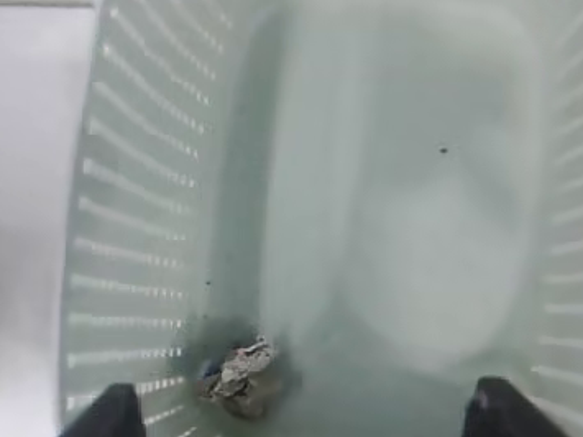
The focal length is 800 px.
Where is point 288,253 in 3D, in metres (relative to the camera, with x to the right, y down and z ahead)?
(-0.001, 0.014, 0.308)

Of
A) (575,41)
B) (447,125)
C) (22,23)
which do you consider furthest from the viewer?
(22,23)

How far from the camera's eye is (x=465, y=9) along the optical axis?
0.31 m

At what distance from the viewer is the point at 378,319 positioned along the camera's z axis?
30.0cm

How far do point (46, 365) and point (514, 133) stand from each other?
7.89 inches

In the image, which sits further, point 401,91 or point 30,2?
point 30,2

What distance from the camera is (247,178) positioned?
31.4 cm

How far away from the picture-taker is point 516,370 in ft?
0.94

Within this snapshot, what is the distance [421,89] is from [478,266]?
7.1 centimetres

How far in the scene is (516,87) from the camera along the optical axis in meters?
0.30

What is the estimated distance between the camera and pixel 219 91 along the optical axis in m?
0.31

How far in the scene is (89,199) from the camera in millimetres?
238

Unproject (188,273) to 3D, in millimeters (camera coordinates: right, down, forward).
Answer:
(-39, 21, 307)

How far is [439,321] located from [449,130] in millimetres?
72

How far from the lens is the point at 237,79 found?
318 mm

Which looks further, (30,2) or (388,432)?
(30,2)

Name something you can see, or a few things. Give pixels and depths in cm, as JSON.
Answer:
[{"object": "paper wad", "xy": [245, 373], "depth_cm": 29.4}, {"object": "basket", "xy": [156, 119], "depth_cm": 27.7}]

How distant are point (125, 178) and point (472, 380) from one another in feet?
0.47
